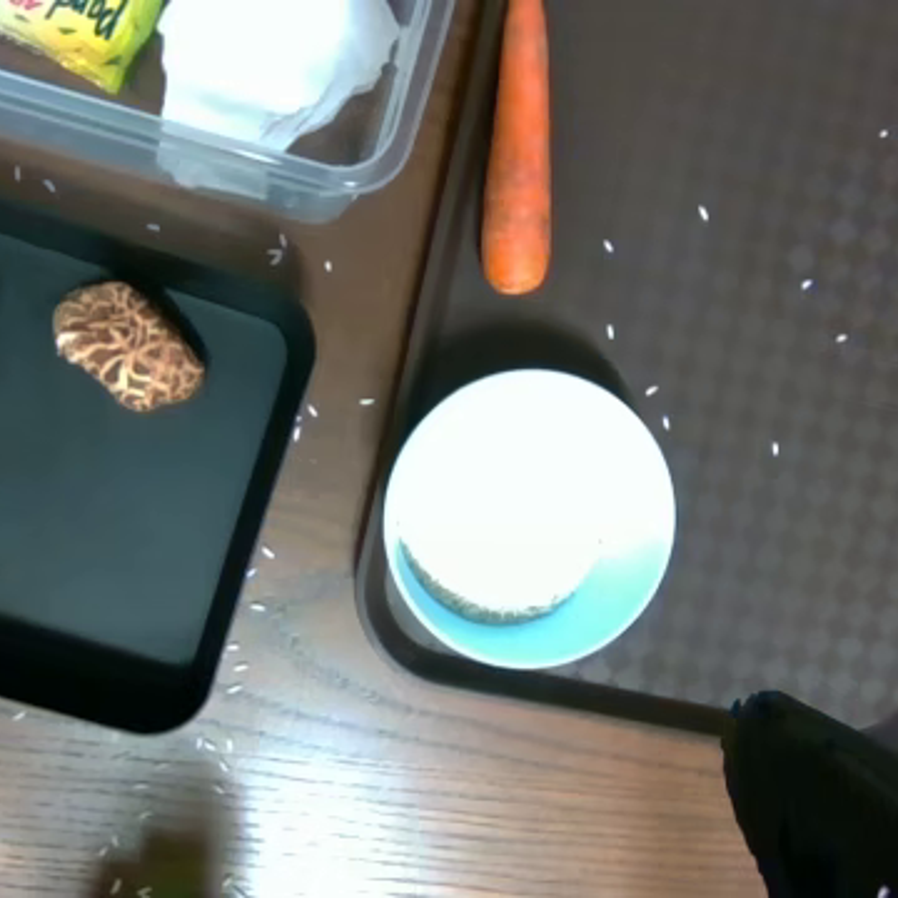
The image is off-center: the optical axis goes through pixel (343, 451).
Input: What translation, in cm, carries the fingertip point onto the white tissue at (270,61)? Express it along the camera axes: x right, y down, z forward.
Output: (-2.9, -19.2, 23.3)
